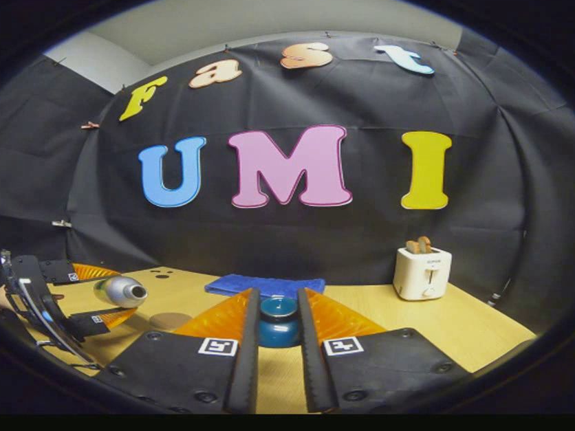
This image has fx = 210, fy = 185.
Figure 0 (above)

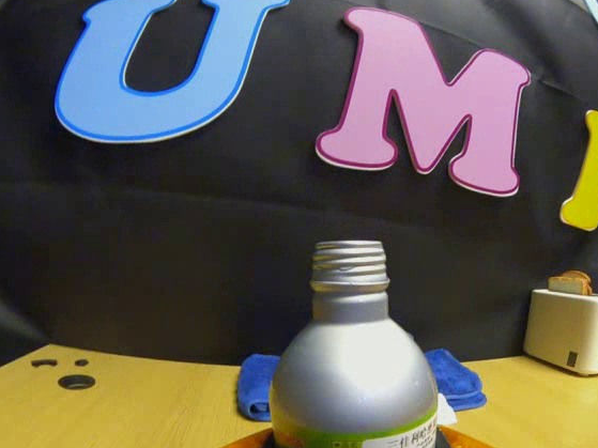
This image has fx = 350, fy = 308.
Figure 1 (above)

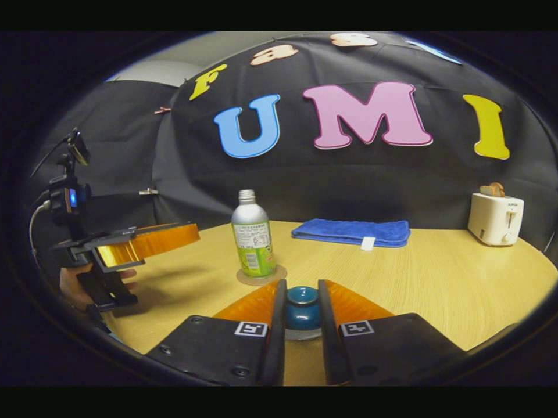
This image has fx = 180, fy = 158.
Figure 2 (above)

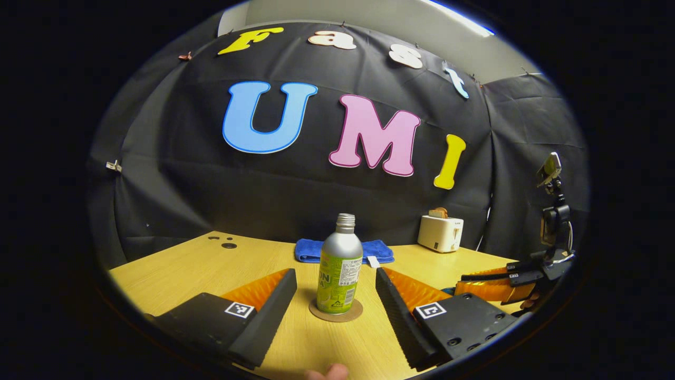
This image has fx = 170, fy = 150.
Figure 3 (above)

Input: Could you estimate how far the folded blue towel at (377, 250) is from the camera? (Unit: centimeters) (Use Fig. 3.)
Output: approximately 55.8 centimetres
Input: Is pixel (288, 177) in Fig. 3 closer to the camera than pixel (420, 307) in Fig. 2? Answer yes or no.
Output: no
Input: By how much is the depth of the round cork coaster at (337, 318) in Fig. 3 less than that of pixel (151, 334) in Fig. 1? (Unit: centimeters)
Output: 27.2 centimetres
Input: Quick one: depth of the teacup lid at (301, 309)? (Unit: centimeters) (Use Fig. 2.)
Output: approximately 10.5 centimetres
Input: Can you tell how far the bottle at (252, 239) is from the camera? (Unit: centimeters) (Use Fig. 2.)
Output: approximately 29.6 centimetres
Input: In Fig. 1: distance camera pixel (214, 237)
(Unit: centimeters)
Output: approximately 46.3 centimetres
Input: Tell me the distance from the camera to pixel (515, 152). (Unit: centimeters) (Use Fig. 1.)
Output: approximately 50.2 centimetres
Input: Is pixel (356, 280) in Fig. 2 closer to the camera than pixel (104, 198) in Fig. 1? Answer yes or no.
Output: yes
